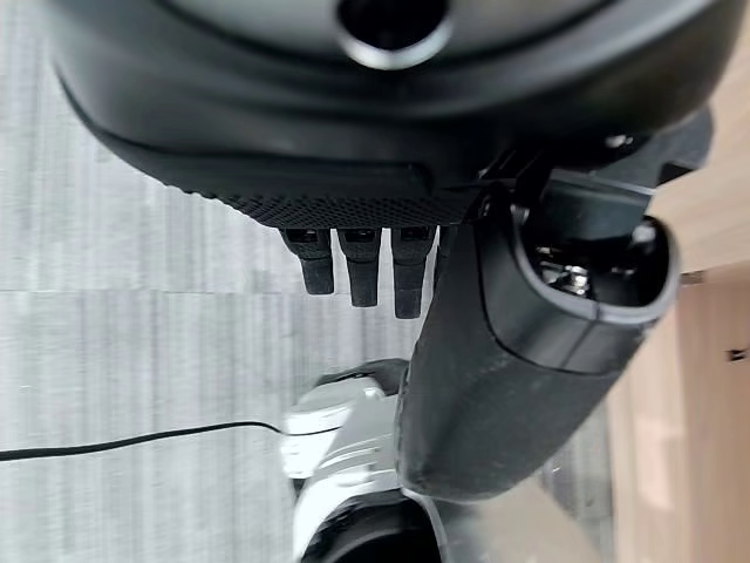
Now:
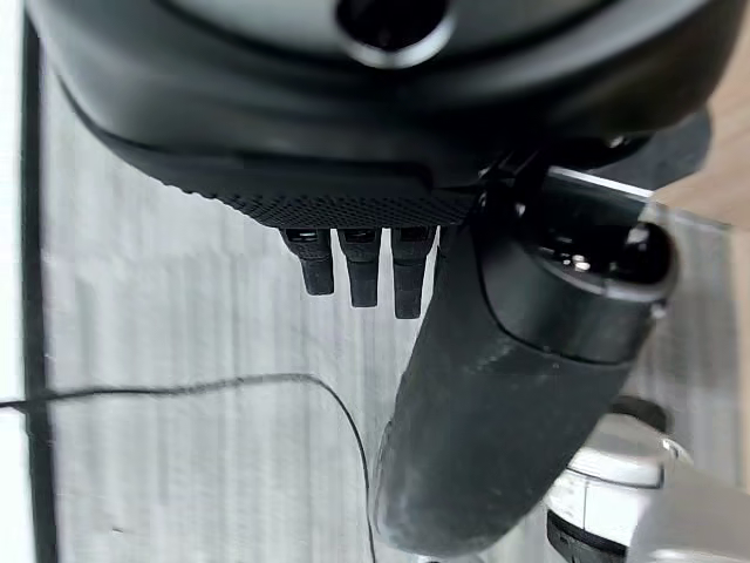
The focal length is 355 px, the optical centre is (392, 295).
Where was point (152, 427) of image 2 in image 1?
[71, 482]
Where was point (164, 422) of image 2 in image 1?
[84, 476]
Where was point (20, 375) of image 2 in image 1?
out of view
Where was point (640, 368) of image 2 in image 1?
hidden
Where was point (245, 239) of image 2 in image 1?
[176, 284]
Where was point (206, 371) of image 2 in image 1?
[132, 419]
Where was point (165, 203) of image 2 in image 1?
[87, 246]
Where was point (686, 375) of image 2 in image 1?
hidden
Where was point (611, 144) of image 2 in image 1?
on the gripper
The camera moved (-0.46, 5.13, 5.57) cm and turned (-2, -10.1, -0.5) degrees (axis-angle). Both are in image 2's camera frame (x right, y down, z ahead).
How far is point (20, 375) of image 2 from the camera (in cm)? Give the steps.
Same point in image 1: out of view, so can't triangulate
Depth ≈ 59.1 cm
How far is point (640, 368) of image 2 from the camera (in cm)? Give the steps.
Same point in image 1: hidden, so can't triangulate
Depth ≈ 61.7 cm
